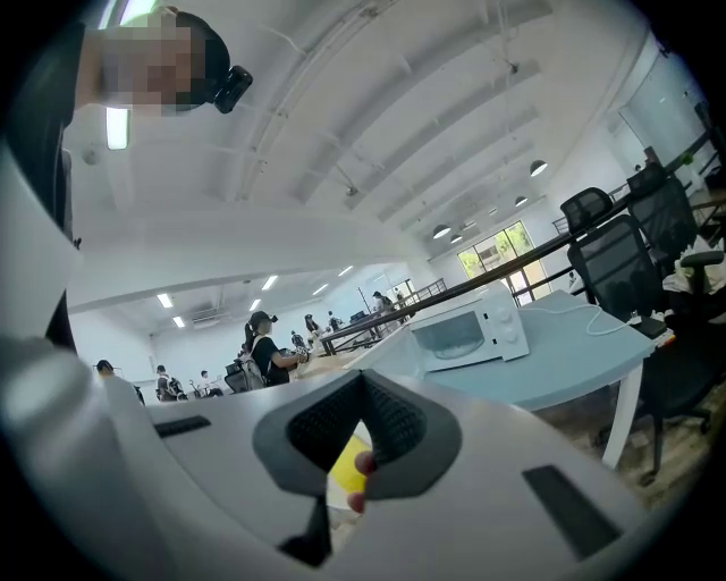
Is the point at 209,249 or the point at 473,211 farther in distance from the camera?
the point at 473,211

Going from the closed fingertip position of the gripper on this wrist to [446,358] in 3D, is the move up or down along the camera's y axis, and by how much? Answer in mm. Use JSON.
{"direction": "down", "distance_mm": 259}

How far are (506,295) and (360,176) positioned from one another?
3.906m

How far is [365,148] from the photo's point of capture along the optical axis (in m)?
2.733

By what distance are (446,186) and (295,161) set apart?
14.347ft

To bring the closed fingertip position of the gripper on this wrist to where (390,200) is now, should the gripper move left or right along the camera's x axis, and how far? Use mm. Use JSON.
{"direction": "right", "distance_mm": 847}

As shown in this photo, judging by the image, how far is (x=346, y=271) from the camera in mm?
5575

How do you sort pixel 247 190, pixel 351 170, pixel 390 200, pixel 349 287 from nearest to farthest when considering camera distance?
1. pixel 247 190
2. pixel 351 170
3. pixel 390 200
4. pixel 349 287

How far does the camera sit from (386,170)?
11.382 feet

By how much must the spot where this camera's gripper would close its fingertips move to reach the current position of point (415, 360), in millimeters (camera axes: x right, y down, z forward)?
(239, 266, 590)

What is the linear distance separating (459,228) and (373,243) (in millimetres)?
3578

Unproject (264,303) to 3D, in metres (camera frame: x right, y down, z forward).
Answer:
(-3.089, 0.532, 5.017)

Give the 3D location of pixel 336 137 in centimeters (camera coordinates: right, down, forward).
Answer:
(-41.4, -236.9, 221.6)

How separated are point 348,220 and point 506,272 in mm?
3920

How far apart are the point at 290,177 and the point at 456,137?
3782 mm

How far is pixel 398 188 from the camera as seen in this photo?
4311 mm

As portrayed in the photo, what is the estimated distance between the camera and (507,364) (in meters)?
0.473

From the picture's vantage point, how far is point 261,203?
103.00 inches

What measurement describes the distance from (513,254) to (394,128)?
5337mm

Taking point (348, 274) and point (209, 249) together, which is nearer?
point (209, 249)

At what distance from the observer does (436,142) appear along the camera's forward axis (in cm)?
300.1

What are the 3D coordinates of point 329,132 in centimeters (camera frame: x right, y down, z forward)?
(-50.6, -238.6, 210.0)

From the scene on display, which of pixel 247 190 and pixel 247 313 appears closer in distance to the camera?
pixel 247 190

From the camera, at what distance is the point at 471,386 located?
48.4 centimetres

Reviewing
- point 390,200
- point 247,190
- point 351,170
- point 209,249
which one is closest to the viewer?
point 209,249

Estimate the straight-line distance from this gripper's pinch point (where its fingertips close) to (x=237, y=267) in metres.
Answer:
2.598

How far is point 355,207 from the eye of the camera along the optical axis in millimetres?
4270
